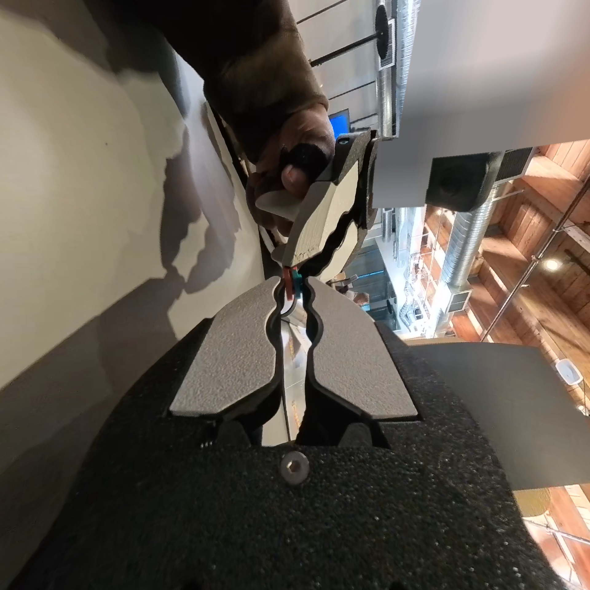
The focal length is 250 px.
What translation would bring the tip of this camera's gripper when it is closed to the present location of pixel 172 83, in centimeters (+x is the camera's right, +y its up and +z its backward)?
(-11.1, 18.5, -8.1)

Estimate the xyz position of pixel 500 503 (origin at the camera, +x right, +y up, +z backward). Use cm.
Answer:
(4.1, -4.2, -4.9)

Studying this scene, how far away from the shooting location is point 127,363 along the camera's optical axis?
118mm

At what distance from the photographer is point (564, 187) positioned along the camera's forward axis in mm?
2530

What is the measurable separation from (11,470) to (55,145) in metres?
0.126

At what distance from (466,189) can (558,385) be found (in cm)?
70.8

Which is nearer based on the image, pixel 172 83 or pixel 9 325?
pixel 9 325

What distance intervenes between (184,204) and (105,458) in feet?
0.611

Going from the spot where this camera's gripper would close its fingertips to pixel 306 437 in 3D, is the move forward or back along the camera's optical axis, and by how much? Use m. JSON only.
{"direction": "forward", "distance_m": 0.169}

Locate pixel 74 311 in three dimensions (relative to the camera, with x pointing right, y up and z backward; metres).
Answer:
(-0.090, -0.007, -0.101)

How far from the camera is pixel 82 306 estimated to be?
10.5 cm

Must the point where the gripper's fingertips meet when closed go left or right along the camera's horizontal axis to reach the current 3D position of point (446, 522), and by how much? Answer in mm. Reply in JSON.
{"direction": "right", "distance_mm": 27}

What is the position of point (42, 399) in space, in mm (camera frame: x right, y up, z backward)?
(-86, -36, -85)

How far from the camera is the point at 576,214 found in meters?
2.330

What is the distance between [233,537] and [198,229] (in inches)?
8.14

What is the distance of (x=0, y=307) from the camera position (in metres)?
0.080

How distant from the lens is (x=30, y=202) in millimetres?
95

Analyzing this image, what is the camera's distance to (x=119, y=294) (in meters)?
0.123

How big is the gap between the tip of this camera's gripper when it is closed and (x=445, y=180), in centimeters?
14.4

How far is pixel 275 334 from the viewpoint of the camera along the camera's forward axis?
0.105 metres

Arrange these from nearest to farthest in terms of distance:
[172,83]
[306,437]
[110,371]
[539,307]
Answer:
[110,371] < [172,83] < [306,437] < [539,307]

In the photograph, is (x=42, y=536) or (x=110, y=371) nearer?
(x=42, y=536)

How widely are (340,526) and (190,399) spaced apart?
0.045 metres

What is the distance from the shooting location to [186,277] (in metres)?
0.178

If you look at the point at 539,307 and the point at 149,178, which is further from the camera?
the point at 539,307

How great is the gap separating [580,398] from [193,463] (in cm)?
458.8

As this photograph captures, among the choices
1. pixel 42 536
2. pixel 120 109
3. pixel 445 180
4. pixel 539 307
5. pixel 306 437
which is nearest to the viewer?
pixel 42 536
